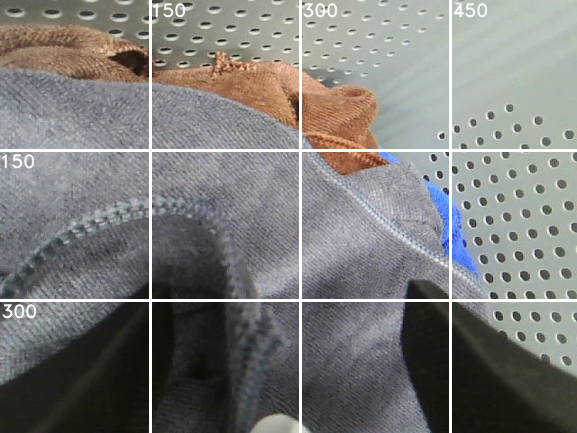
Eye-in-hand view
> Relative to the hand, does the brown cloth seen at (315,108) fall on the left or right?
right
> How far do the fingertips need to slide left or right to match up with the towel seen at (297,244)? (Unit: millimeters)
6 mm right
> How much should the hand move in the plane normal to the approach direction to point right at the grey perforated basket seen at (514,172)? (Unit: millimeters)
116 mm right, then 4 mm up
